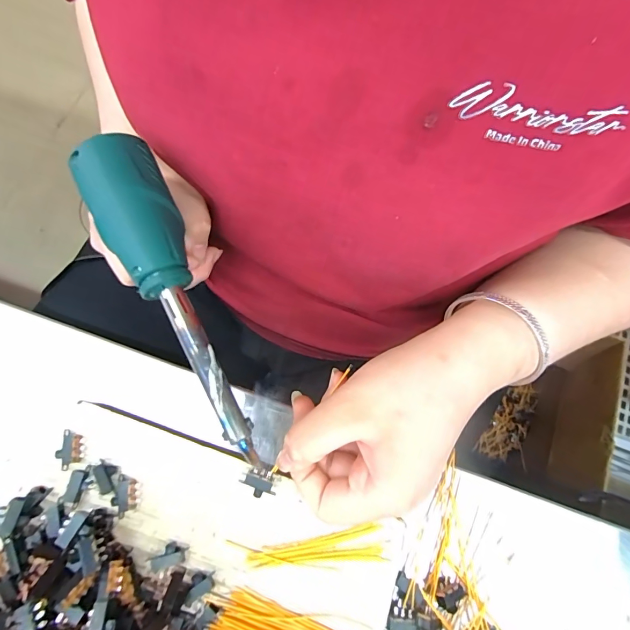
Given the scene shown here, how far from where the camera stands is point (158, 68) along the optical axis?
18.9 centimetres

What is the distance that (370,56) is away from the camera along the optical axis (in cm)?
15.1

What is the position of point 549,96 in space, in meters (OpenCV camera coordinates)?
(0.085, -0.079, 0.139)

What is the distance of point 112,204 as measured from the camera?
0.192 metres

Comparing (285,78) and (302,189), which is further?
(302,189)

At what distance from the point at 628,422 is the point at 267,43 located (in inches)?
34.67

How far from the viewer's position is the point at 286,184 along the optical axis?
0.206 m

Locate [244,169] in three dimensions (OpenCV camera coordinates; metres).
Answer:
(-0.039, -0.080, 0.210)

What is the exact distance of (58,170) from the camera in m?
1.157

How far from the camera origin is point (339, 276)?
0.250 metres

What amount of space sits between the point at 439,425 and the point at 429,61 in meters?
0.156

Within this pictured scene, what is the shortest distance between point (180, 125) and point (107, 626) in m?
0.247

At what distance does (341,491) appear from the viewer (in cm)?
19.9

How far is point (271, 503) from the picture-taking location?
0.223m

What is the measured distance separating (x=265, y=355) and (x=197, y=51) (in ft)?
0.855

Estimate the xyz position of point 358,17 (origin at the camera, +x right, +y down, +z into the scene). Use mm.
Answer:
(16, -113, 145)

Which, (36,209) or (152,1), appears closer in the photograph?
(152,1)

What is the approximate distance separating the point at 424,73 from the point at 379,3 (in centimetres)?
2.9

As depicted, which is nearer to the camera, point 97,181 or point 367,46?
point 367,46

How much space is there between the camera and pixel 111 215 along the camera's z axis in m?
0.193

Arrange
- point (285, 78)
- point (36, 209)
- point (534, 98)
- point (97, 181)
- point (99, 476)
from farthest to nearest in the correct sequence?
point (36, 209), point (99, 476), point (97, 181), point (285, 78), point (534, 98)

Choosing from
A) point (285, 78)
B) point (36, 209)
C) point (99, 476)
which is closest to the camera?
point (285, 78)

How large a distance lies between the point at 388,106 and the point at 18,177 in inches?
53.04
